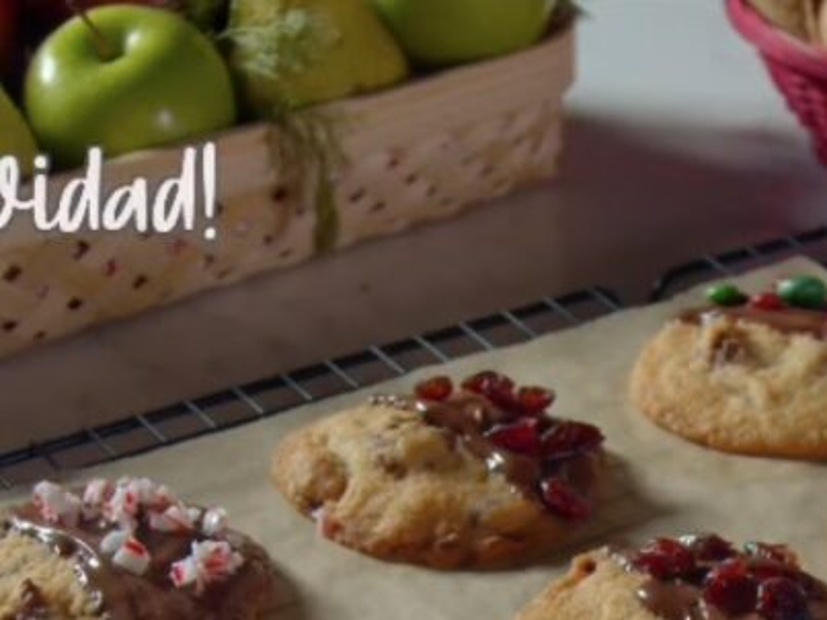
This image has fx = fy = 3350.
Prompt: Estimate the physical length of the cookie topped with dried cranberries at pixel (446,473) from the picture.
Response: 0.076 m

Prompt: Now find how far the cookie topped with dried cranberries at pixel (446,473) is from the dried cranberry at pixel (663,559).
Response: 0.068 m

